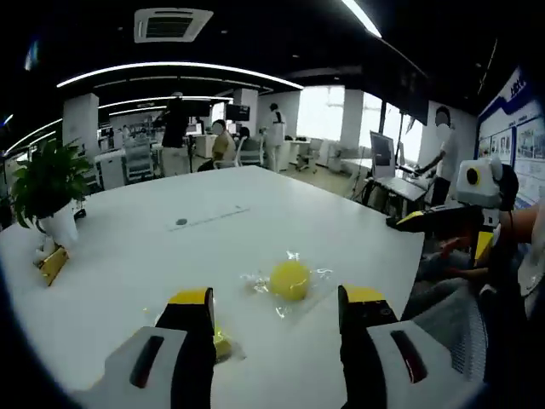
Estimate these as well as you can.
Which one's further back, point (203, 205) or point (185, 255)? point (203, 205)
Tell me the distance from the viewpoint to point (235, 156). I need it in inches. A rough figure will do. Just the number. 103
Of the two, point (312, 126) and point (177, 216), which is closest to the camera? point (177, 216)
Report the depth value at point (301, 72). I need it in inches. A rough figure will do. Just the number. 155
how far away is point (177, 216) from point (312, 126)
I need it in inches. A rough figure will do. Just the number. 219
Distance of point (326, 217) from the lens in inches? A rough figure will do. Just the number. 25
